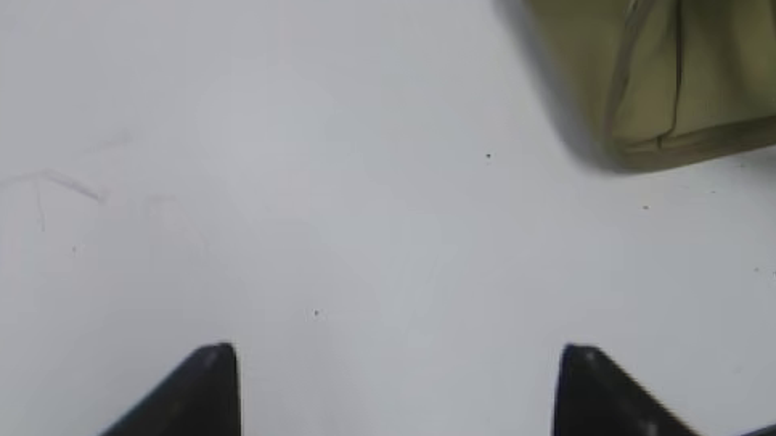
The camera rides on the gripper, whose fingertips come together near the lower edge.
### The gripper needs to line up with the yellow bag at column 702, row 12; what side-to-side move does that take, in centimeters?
right 13.2 cm

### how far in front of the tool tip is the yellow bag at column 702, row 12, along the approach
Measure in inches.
~9.5 in

